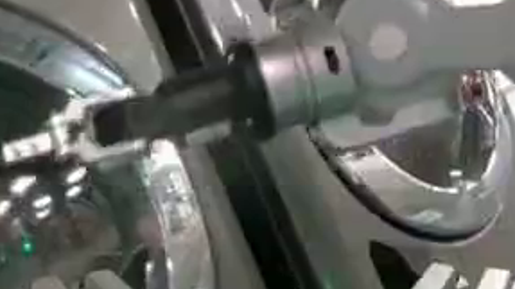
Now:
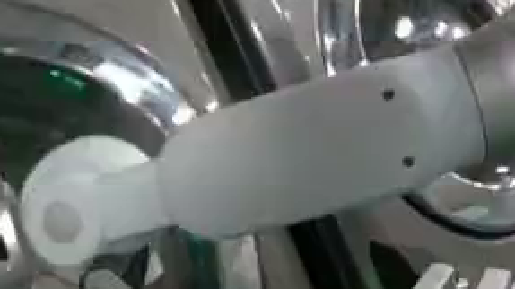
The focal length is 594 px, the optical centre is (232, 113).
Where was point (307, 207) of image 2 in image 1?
moved
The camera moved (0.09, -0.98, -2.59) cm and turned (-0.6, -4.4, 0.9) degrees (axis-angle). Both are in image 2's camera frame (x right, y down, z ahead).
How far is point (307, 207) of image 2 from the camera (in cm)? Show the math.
In image 1: it moved, so can't triangulate
Estimated depth ≈ 32.9 cm
